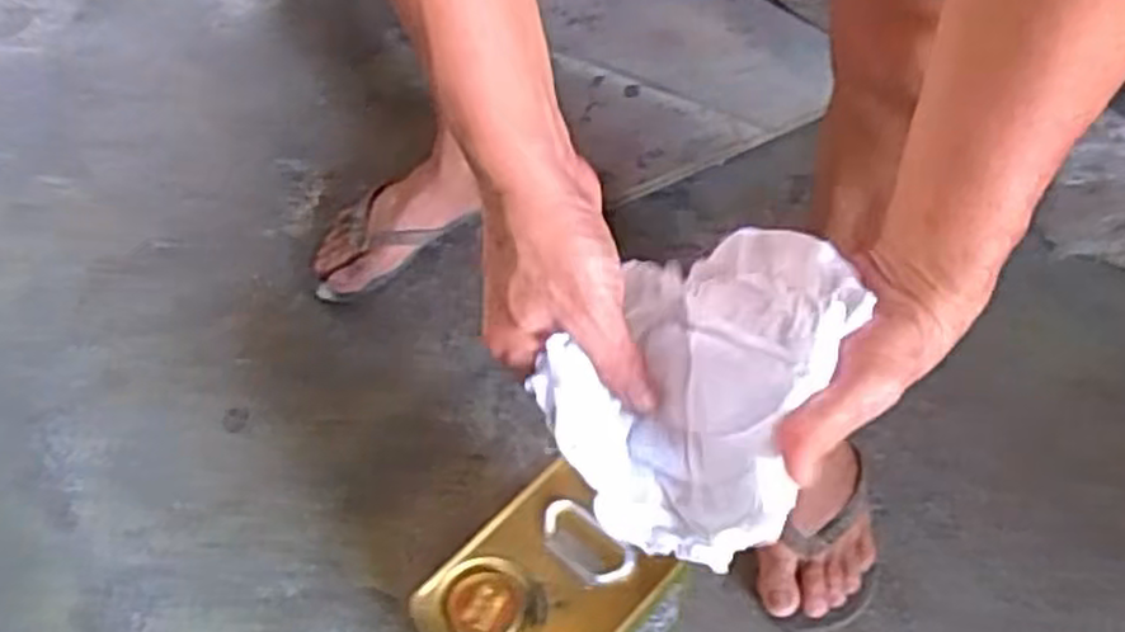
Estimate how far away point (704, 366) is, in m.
0.405
